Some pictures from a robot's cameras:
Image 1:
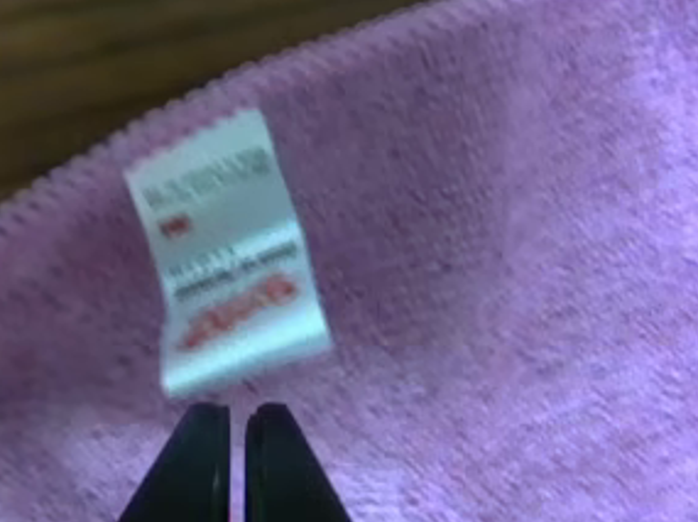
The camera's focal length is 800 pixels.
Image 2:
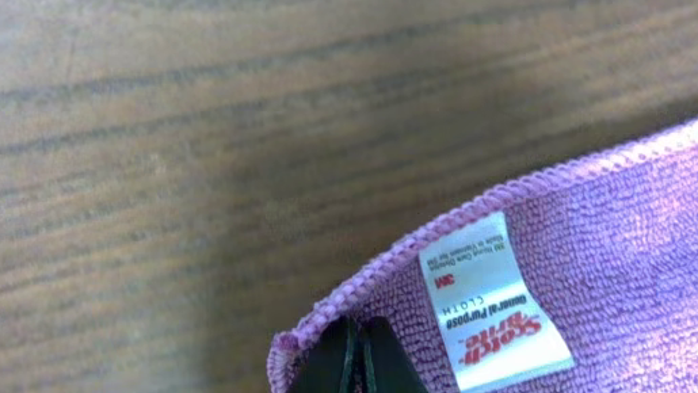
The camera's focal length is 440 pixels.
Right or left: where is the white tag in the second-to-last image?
Left.

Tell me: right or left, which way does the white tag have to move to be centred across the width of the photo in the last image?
Left.

